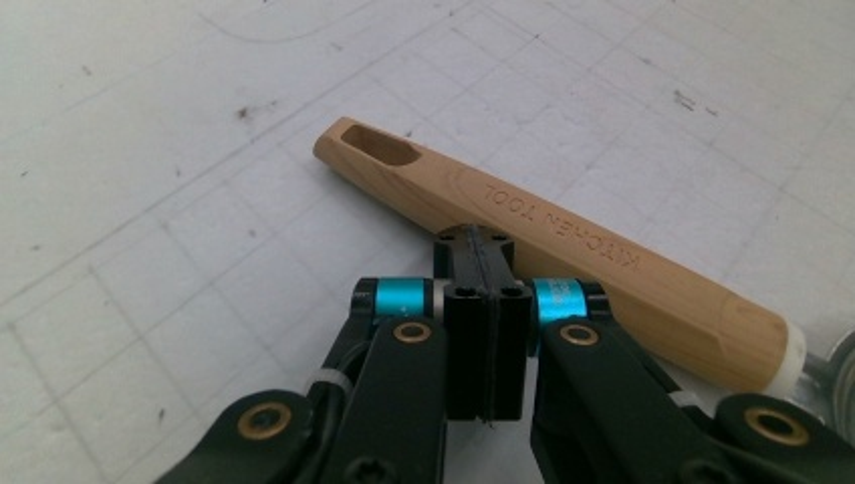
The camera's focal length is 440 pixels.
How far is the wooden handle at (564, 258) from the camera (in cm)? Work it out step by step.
True span ≈ 12.9 cm
Endpoints: (320, 136), (796, 374)
Span in the image = √((796 − 320)² + (374 − 136)²) = 532 px
Depth = focal length × true span / span in the image = 440 × 12.9 / 532 = 10.7 cm
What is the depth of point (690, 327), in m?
0.10
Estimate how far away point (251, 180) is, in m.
0.13
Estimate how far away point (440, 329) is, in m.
0.07
